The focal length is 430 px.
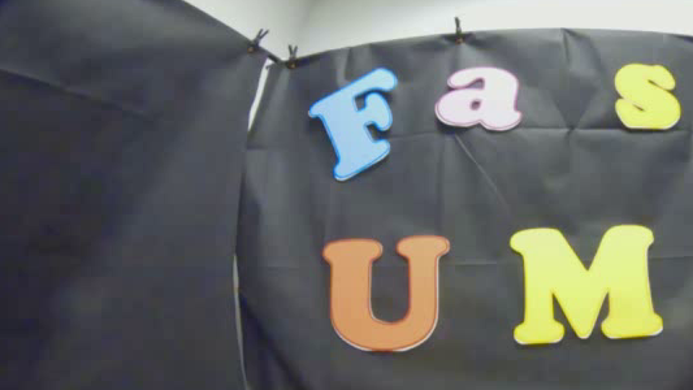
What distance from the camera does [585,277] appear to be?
2.567ft

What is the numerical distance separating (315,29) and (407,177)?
0.88 m

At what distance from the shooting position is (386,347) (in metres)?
0.94

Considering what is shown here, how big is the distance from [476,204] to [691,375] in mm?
668

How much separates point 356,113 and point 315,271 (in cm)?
48.9

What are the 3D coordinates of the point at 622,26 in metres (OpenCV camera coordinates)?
(0.716, -0.628, 0.995)

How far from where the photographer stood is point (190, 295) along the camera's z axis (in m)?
1.03

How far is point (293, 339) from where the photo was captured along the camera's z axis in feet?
3.42

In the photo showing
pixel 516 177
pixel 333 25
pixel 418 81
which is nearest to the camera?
pixel 516 177

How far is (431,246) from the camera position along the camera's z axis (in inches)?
37.98

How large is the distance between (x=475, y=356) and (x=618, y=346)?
32.1 cm

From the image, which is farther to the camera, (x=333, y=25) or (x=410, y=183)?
(x=333, y=25)

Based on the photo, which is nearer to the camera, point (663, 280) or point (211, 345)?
point (663, 280)

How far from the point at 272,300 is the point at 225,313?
146 mm

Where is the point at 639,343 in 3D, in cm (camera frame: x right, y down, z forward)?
(59.6, 35.1, 68.0)

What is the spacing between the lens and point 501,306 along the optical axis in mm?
847

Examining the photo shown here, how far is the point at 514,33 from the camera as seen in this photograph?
106.6 cm

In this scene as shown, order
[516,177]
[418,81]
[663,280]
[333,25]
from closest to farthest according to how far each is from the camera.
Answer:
[663,280] → [516,177] → [418,81] → [333,25]

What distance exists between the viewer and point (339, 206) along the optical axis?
1.11m

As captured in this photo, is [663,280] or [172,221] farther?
[172,221]

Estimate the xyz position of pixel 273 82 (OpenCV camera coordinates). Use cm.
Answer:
(-26.6, -41.5, 134.7)

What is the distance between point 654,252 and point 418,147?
0.64m

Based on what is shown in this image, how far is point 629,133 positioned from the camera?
2.752 ft
